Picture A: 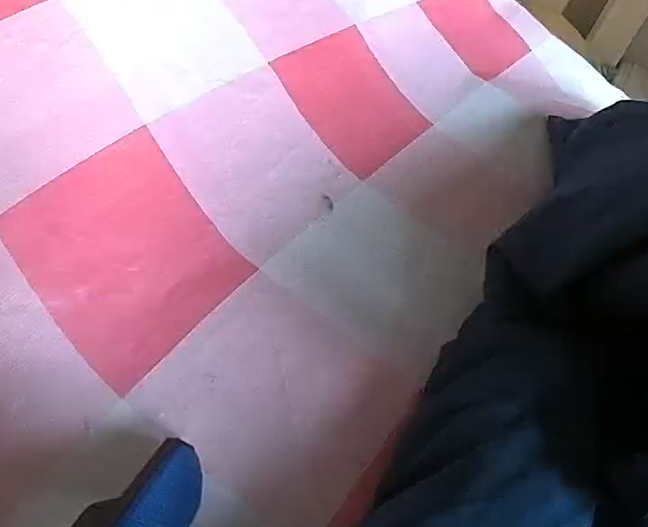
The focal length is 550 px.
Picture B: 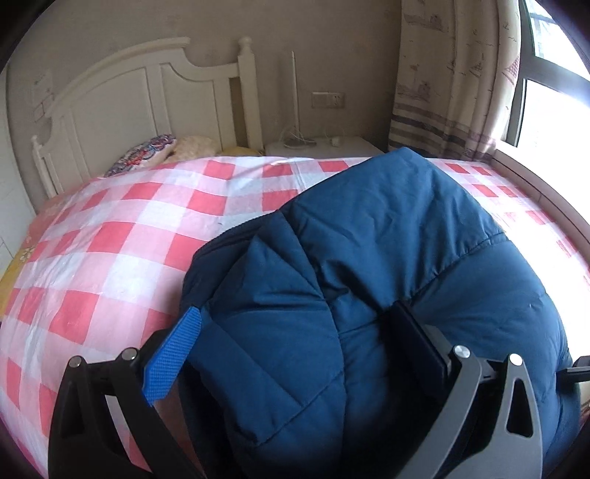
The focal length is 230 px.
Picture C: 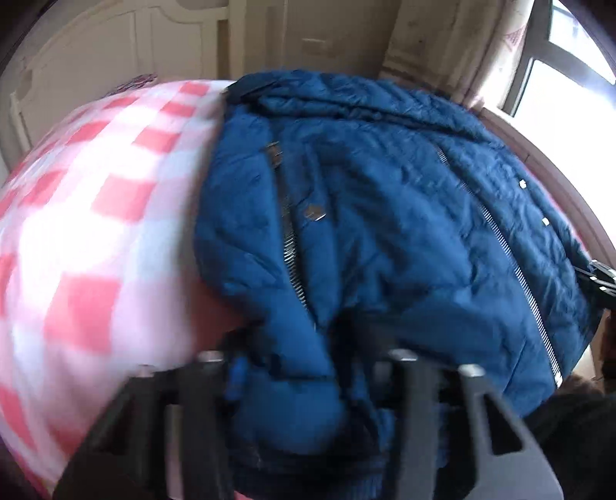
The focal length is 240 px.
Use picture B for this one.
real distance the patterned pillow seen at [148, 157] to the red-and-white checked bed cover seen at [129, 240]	64.7 cm
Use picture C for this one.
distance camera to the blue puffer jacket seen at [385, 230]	16.2 cm
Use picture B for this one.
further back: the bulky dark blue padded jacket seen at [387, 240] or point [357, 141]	point [357, 141]
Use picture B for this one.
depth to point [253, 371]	8.8 cm
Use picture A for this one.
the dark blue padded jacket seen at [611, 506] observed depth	11.5 cm
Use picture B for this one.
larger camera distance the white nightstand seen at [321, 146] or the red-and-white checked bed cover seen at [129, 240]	the white nightstand
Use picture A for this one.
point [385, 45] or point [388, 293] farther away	point [385, 45]
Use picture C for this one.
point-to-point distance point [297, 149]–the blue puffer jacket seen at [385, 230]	12.5 cm
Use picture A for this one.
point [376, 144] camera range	20.8 cm
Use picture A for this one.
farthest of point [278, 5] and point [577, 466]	point [278, 5]
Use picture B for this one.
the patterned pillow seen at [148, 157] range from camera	67.9 cm
